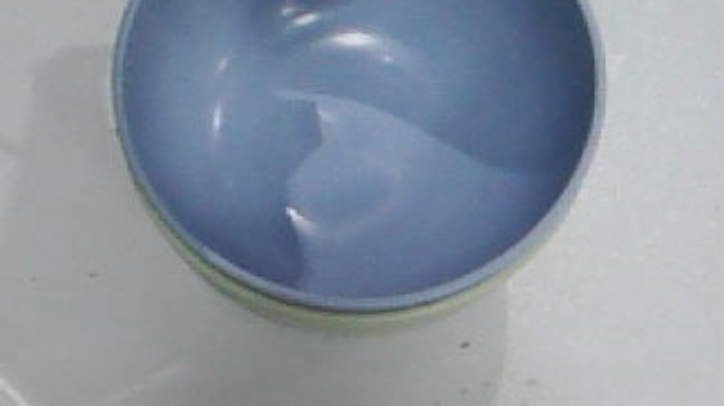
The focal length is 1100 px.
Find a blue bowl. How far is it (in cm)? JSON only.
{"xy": [358, 139], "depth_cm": 35.8}
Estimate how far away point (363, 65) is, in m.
0.36
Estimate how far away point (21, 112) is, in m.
0.39
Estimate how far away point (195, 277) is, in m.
0.36
